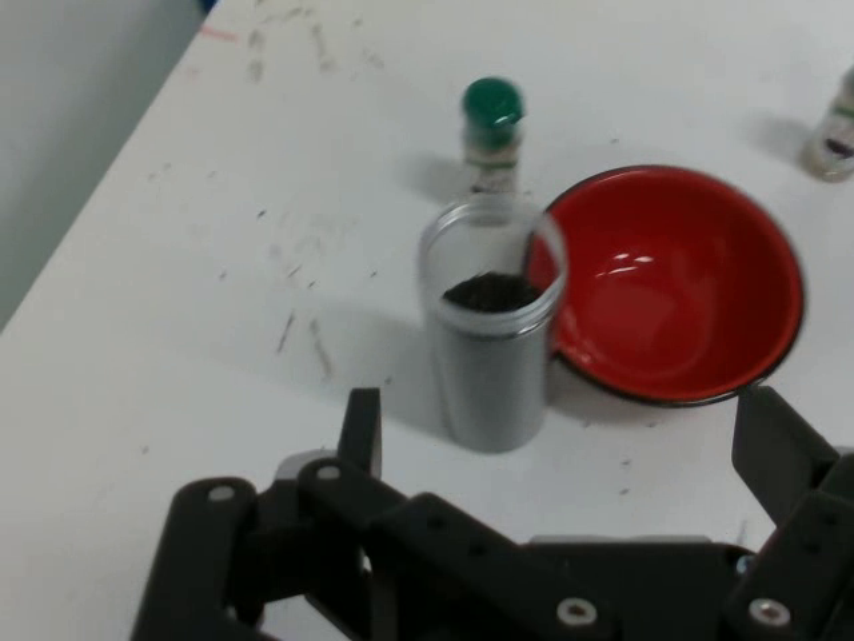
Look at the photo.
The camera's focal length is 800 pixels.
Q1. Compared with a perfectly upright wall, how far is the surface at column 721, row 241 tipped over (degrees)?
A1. 29

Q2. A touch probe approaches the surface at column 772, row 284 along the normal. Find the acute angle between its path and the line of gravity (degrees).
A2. 64

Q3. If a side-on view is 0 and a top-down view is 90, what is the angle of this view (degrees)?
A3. 64

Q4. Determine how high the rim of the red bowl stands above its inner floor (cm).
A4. 5.7

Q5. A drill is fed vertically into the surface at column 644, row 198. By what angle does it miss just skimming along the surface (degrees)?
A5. 29

